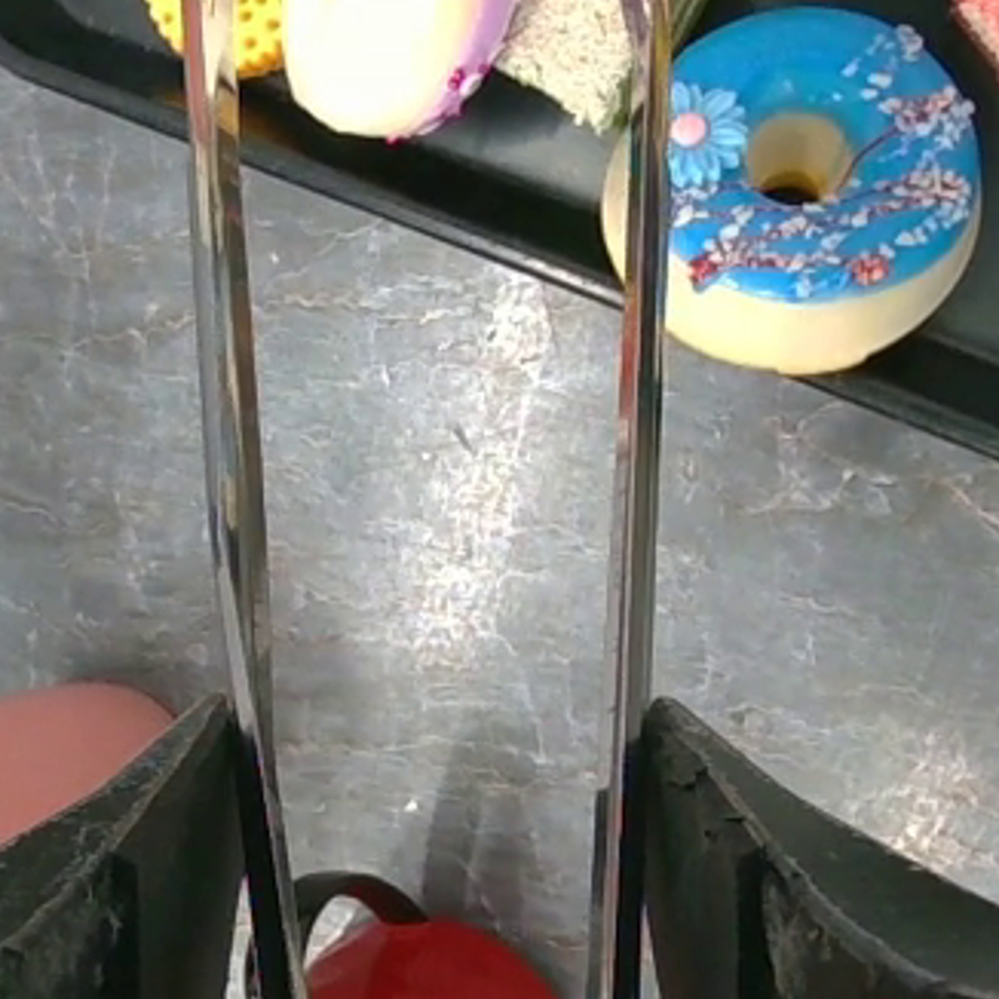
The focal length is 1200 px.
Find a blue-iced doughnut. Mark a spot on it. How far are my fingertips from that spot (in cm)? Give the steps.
Where the fingertips would meet: at (437, 725), depth ≈ 14.9 cm
Blue-iced doughnut: at (816, 102), depth ≈ 21.8 cm
Ahead = object depth - fingertip depth = 21.8 - 14.9 = 6.9 cm
Right of the fingertips ≈ 6.8 cm
Down from the fingertips ≈ -10.5 cm
Total distance = sqrt(ahead^2 + right^2 + down^2) = sqrt(6.9^2 + 6.8^2 + (-10.5)^2) = 14.3 cm
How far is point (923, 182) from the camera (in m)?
0.208
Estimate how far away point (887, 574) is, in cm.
26.8
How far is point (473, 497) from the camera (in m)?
0.299
